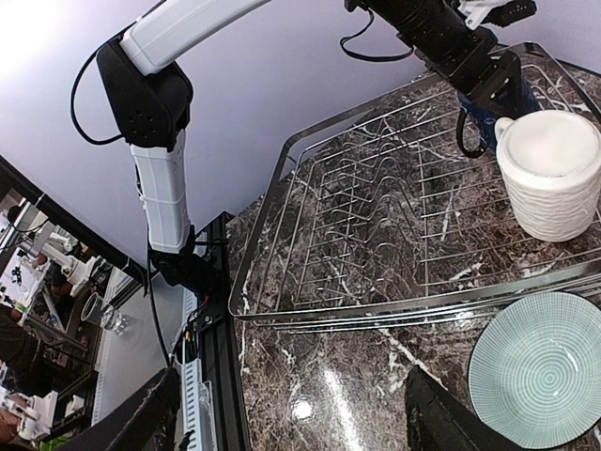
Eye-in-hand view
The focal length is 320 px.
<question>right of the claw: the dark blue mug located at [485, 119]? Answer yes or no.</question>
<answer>yes</answer>
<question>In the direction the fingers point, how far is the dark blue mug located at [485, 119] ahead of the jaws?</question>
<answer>approximately 25.1 cm</answer>
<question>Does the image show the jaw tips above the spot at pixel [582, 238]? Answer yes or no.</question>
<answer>no</answer>
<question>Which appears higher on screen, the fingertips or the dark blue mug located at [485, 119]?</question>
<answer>the dark blue mug located at [485, 119]</answer>
